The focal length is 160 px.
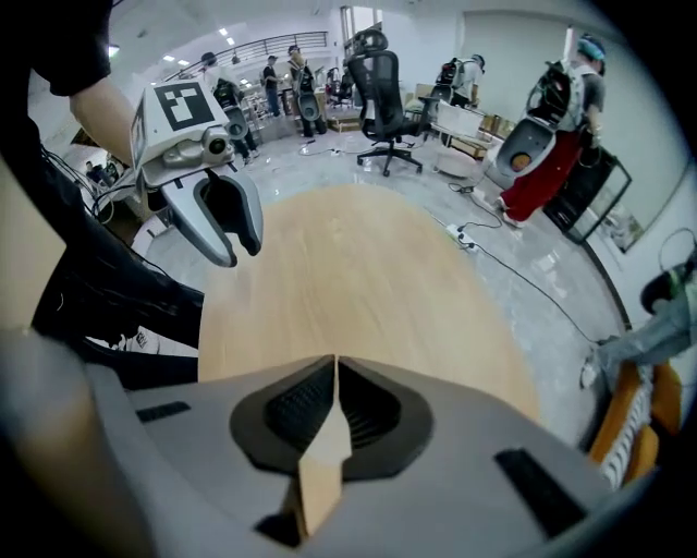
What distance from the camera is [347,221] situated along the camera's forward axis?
341 mm

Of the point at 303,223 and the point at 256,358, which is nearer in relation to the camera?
the point at 256,358

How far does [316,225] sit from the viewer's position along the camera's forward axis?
0.347 metres

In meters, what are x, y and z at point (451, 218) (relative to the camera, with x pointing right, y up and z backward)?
(0.794, 0.428, -0.995)

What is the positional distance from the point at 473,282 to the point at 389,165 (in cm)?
173.4

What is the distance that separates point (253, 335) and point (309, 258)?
161mm

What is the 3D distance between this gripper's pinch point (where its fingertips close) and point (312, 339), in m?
0.120

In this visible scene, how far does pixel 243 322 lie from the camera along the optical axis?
0.790 ft

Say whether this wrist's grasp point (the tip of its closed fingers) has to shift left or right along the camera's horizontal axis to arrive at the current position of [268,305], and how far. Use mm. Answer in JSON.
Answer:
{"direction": "left", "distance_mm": 108}

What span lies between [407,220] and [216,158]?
1.129ft

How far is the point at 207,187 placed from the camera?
139 mm

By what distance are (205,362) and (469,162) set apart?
219.9cm

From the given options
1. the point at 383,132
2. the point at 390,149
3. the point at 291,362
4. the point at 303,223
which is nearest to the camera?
the point at 291,362

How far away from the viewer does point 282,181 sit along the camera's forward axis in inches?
57.42

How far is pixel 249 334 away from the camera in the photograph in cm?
22.9

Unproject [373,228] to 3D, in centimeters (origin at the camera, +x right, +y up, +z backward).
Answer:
(6.8, 10.3, -32.2)

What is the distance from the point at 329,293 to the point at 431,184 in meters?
1.562

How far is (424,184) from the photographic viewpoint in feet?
4.085

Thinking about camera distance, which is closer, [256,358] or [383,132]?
[256,358]

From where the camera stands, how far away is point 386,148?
1.397m

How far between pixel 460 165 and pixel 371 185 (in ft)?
5.192

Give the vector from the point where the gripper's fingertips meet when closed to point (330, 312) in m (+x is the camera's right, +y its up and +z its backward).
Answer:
(-0.006, 0.004, -0.131)

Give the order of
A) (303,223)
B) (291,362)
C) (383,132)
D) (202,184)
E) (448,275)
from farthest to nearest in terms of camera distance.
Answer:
1. (383,132)
2. (303,223)
3. (448,275)
4. (291,362)
5. (202,184)

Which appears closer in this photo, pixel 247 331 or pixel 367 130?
pixel 247 331

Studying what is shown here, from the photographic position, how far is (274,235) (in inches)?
13.49

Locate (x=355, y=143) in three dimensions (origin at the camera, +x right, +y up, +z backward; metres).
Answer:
(0.228, 1.912, -1.927)

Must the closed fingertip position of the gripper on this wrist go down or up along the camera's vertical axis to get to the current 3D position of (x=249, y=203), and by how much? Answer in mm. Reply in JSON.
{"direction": "up", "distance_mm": 144}
